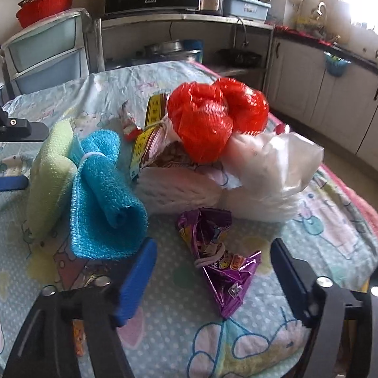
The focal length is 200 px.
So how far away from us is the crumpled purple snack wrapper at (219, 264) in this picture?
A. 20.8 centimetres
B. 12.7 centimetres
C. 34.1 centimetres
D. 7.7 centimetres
B. 12.7 centimetres
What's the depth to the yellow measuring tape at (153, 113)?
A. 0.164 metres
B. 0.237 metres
B. 0.237 metres
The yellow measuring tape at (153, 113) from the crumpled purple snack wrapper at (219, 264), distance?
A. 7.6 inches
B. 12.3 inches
A. 7.6 inches
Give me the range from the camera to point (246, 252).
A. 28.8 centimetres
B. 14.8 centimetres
B. 14.8 centimetres
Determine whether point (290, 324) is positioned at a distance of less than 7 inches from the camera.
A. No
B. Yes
B. Yes
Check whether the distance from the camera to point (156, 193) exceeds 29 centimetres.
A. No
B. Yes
A. No
